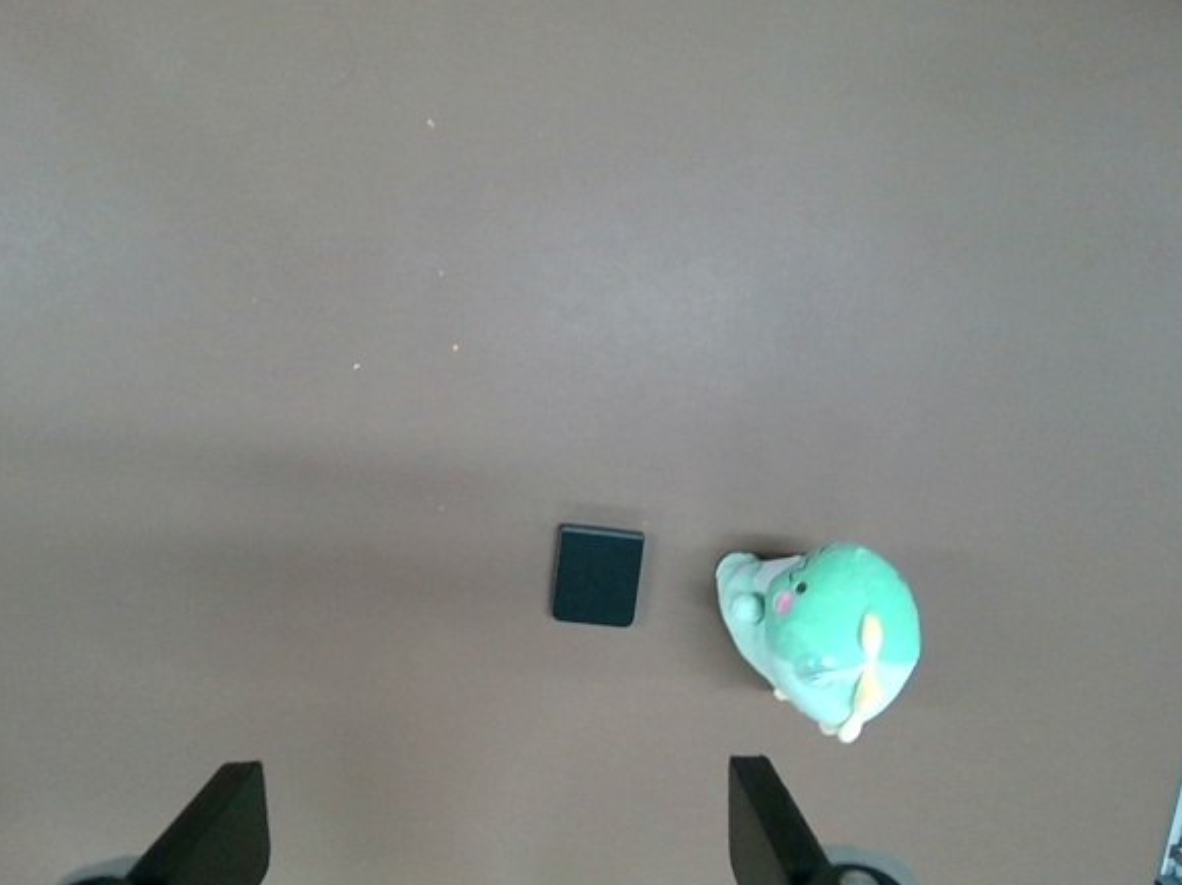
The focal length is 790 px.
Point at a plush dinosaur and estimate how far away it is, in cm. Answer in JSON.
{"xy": [822, 621], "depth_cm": 51.3}
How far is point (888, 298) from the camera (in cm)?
64.4
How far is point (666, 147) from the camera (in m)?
0.625
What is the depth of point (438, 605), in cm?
68.4
